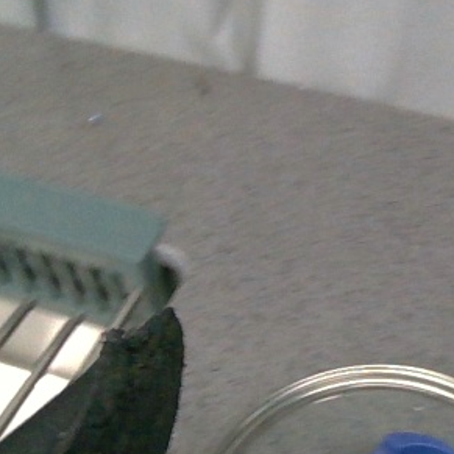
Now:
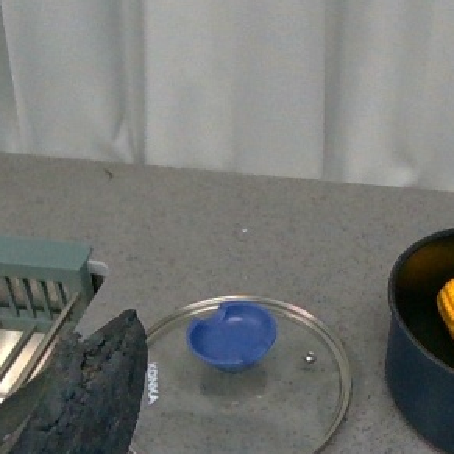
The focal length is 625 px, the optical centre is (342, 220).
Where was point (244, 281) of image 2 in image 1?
[405, 323]
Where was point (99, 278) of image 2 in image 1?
[173, 275]
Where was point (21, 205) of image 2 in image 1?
[70, 127]
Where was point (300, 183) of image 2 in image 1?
out of view
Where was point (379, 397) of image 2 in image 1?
out of view
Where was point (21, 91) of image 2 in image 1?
out of view
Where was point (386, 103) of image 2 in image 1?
out of view
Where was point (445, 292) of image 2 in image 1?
out of view
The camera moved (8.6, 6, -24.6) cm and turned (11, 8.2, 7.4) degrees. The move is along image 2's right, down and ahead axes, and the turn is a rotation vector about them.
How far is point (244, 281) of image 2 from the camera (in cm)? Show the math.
Same point in image 1: (405, 323)
Lens distortion: small
Without the rotation = (405, 323) rotated by (-11, -8.2, -7.4) degrees = (338, 447)
Parallax in y = 447 - 281 = 166 px
Pixels from centre = 447 - 220 = 227 px
Depth = (focal length * move down - pixels from centre * move ahead) / parallax = (625 * 6 - 227 * (-24.6)) / 166 = (3750 - (-5584.2)) / 166 = 9334.2 / 166 = 56.2 cm
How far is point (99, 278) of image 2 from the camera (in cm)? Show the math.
Same point in image 1: (173, 275)
Lens distortion: small
Without the rotation = (173, 275) rotated by (-11, -8.2, -7.4) degrees = (81, 436)
Parallax in y = 436 - 278 = 158 px
Pixels from centre = 436 - 220 = 216 px
Depth = (focal length * move down - pixels from centre * move ahead) / parallax = (625 * 6 - 216 * (-24.6)) / 158 = (3750 - (-5313.6)) / 158 = 9063.6 / 158 = 57.4 cm
